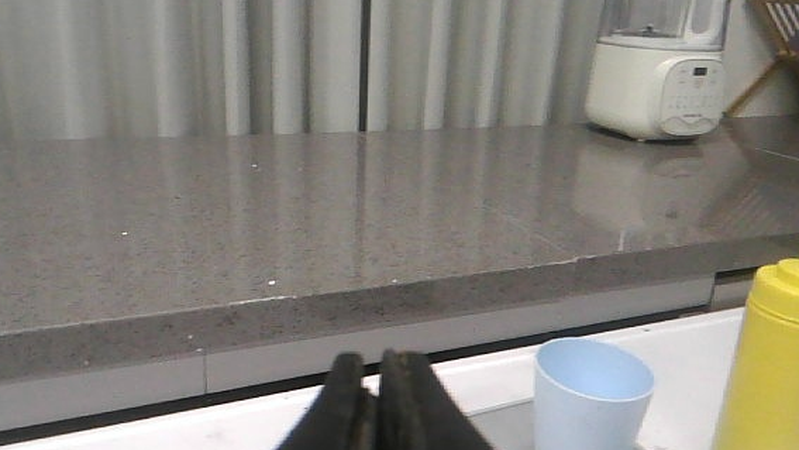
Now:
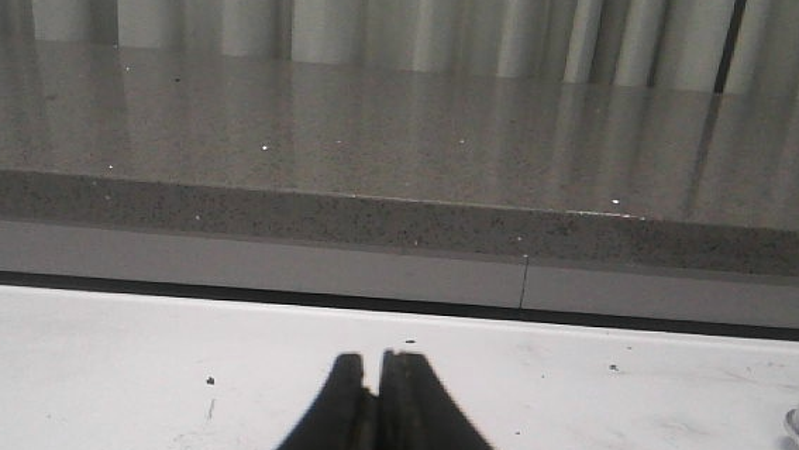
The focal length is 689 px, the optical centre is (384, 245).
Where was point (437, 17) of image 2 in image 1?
[85, 84]
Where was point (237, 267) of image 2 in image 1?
out of view
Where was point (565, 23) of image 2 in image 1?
[218, 80]
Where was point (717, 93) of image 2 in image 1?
[362, 133]
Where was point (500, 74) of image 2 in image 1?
[162, 132]
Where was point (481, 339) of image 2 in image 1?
[170, 439]
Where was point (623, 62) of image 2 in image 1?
[278, 112]
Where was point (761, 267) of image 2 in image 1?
[395, 314]
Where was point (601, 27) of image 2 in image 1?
[252, 82]
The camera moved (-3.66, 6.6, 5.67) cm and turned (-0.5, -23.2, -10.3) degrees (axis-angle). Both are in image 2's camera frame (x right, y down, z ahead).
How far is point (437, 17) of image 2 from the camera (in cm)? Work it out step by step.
Same point in image 1: (85, 84)
Lens distortion: small
Corrected for the turn = (85, 84) rotated by (0.5, 23.2, 10.3) degrees = (410, 67)
Parallax in y = 67 - 17 = 50 px
Pixels from centre = 67 - 245 = -178 px
Depth = (focal length · move down - pixels from centre · move ahead) / parallax = (689 · 6.6 - (-178) · 5.67) / 50 = (4547.4 - (-1009.26)) / 50 = 5556.66 / 50 = 111.1 cm
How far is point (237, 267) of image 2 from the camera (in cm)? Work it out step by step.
Same point in image 1: out of view, so can't triangulate
Depth by eye ≈ 55.1 cm
